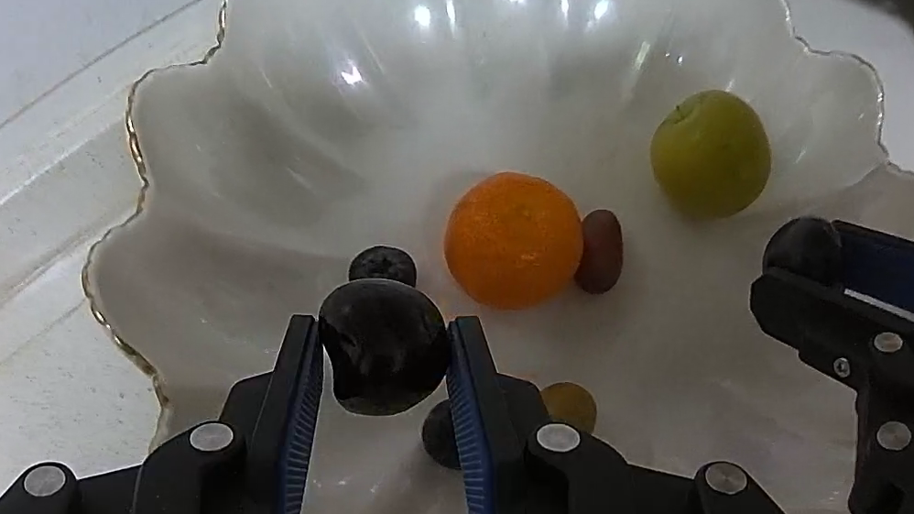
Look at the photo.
Between the dark plum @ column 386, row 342 and the green fruit @ column 707, row 151, the tinier object in reality is the dark plum.
In the photo, the white scalloped bowl @ column 361, row 90 appears, relative to the green fruit @ column 707, row 151, more to the left.
Along the image's vertical axis, the dark plum is displaced from the white scalloped bowl @ column 361, row 90 in this direction: down.
Distance to the camera of the dark plum, compared with the white scalloped bowl @ column 361, row 90: closer.
the depth move for the dark plum to reach the green fruit @ column 707, row 151, relative to the camera, is farther
the brown fruit @ column 600, row 267 is the destination; in depth from the camera, the dark plum goes farther
Along the image's vertical axis, the dark plum is displaced from the green fruit @ column 707, row 151 in this direction: down.
